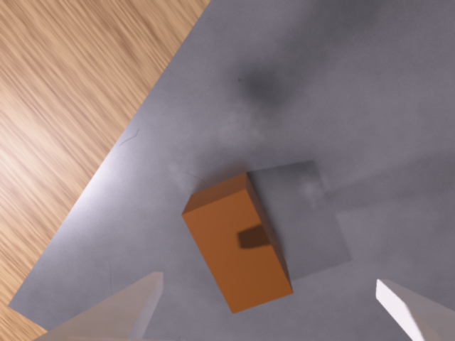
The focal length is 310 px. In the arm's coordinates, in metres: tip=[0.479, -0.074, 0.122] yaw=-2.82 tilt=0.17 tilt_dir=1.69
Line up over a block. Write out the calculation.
Block: at (237, 244)
Where the gripper would land: (265, 252)
Offset right in the image ≈ -0.015 m
Offset up in the image ≈ 0.004 m
Image right, in the arm's axes = (cos(yaw), sin(yaw)) = (cos(-2.82), sin(-2.82)) = (-0.949, -0.316)
Image up, in the arm's axes = (-sin(yaw), cos(yaw)) = (0.316, -0.949)
Move = offset right * image right + offset up * image up = -0.015 * (-0.949, -0.316) + 0.004 * (0.316, -0.949) = (0.015, 0.001) m
Goal = tip + move = (0.479, -0.074) + (0.015, 0.001) = (0.494, -0.073) m
Length of the move = sqrt(0.015^2 + 0.001^2) = 0.015 m
Lined up before the move (within 0.02 m)? 0.015 < 0.02, so yes
